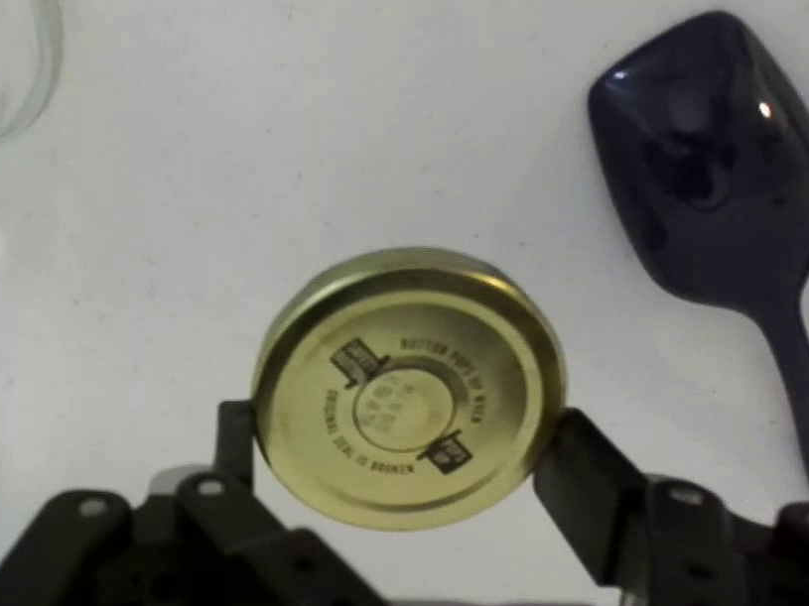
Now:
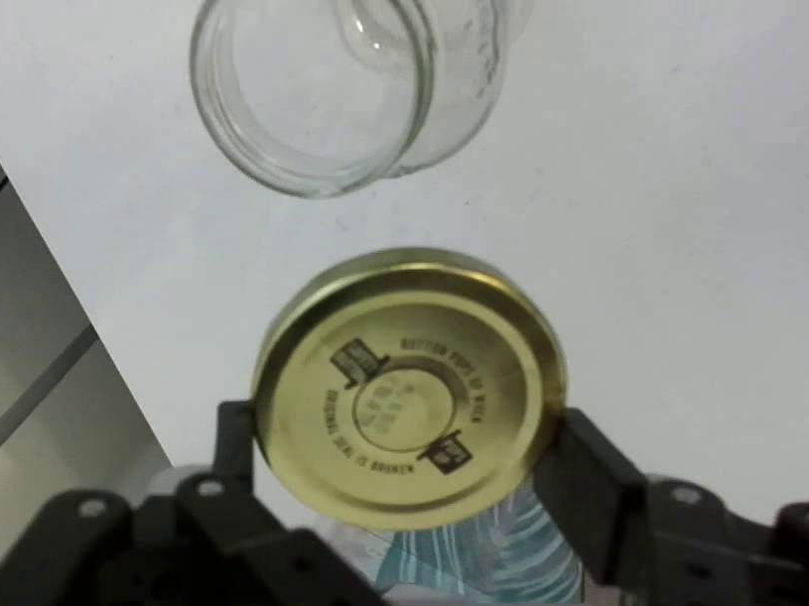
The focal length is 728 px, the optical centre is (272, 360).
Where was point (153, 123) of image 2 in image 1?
out of view
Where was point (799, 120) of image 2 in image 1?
[426, 188]
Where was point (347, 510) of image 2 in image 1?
moved
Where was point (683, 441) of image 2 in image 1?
[395, 550]
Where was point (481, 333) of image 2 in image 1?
moved
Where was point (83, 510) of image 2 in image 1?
on the gripper
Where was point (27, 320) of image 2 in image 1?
out of view
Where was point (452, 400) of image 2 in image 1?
moved
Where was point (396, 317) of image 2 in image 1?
moved
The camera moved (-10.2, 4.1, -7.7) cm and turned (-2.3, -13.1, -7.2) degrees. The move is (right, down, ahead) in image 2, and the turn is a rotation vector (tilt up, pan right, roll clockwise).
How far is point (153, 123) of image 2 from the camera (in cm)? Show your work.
In image 1: out of view, so can't triangulate
Depth ~ 39.6 cm
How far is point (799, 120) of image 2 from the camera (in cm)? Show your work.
In image 1: (426, 188)
Lens distortion: small
Corrected for the turn = (426, 188) rotated by (2.3, 13.1, 7.2) degrees = (640, 175)
Parallax in x = 640 - 799 = -159 px
Pixels from centre = 640 - 272 = 368 px
Depth = (focal length * move right - pixels from centre * move ahead) / parallax = (728 * (-10.2) - 368 * (-7.7)) / (-159) = (-7425.6 - (-2833.6)) / (-159) = -4592 / (-159) = 28.9 cm
